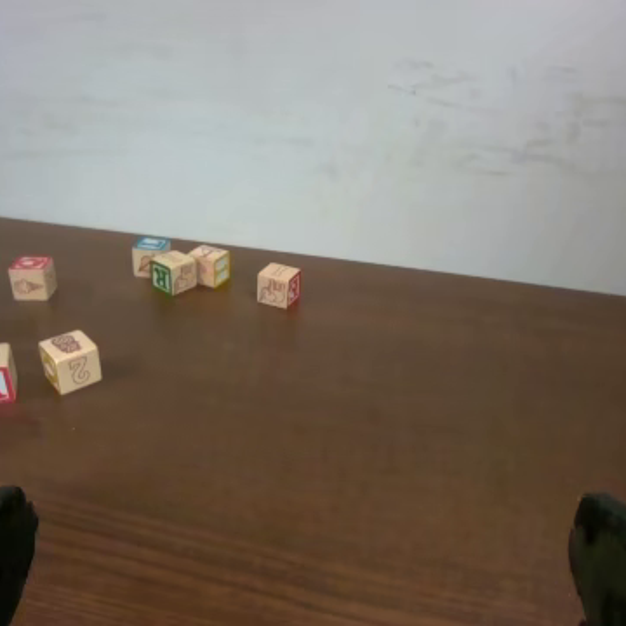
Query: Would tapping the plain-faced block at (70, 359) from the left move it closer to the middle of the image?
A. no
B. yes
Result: B
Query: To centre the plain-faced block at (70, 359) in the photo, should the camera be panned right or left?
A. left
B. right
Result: A
